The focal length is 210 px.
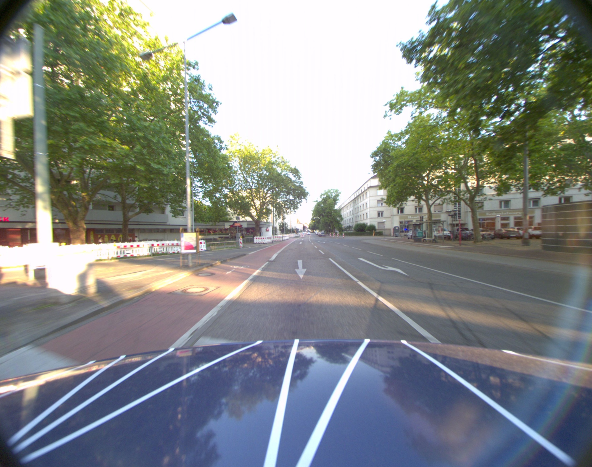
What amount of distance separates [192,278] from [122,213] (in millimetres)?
32042

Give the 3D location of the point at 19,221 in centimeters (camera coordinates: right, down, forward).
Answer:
(-2997, -153, 2243)

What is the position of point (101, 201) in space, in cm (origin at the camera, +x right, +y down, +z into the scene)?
(-2708, -480, 2871)

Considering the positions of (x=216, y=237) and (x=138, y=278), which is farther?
(x=216, y=237)

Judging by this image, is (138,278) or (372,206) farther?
(372,206)

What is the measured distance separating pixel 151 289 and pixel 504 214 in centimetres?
5453

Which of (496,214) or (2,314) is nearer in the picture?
(2,314)

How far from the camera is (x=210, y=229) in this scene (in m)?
51.1

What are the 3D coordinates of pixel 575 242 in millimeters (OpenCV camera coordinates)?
(14280, 318, 10664)

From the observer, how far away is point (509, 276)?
25.9 feet

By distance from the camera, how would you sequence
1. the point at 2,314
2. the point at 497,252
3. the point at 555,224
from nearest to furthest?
the point at 2,314
the point at 555,224
the point at 497,252

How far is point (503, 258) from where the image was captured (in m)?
12.4

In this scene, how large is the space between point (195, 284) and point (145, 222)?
34.6 metres

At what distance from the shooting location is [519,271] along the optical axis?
29.4 feet

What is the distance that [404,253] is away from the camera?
54.0 feet

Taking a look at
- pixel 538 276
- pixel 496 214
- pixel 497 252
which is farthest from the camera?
pixel 496 214

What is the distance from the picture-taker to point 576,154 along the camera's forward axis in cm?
2256

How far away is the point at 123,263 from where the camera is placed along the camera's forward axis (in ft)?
46.0

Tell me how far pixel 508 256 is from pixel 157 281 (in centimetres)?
1850

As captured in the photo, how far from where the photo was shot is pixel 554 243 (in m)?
11.5

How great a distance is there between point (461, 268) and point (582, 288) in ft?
11.6

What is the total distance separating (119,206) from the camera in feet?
104

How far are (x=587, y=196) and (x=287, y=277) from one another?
56.1 m
